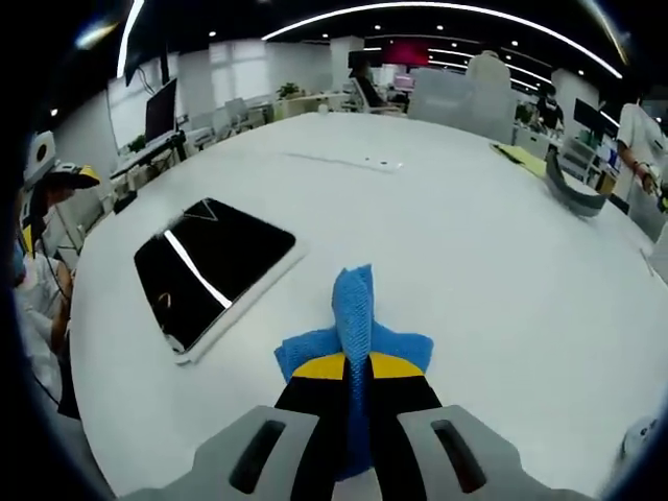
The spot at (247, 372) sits 120 mm from the camera.
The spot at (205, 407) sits 97 mm from the camera.
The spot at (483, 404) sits 94 mm from the camera.
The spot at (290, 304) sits 160 mm from the camera.
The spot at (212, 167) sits 442 mm from the camera.
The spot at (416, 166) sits 349 mm from the camera.
